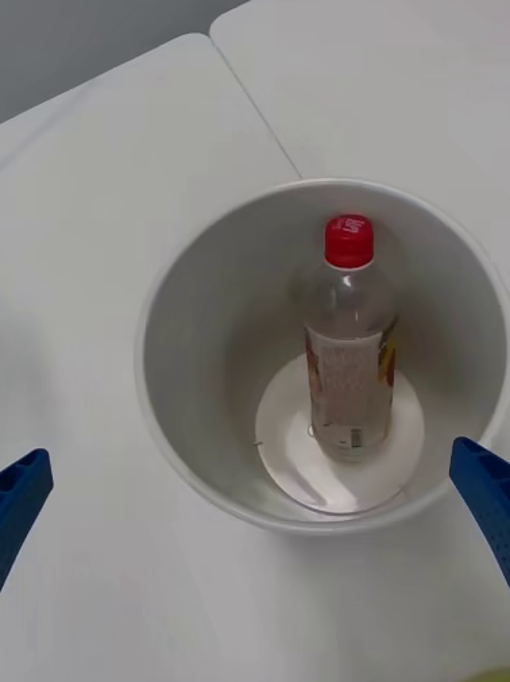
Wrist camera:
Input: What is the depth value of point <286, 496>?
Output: 46.4 centimetres
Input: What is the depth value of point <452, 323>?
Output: 36.2 centimetres
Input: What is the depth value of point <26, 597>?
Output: 47.6 centimetres
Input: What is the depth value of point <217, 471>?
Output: 34.5 centimetres
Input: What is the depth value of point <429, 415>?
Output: 46.0 centimetres
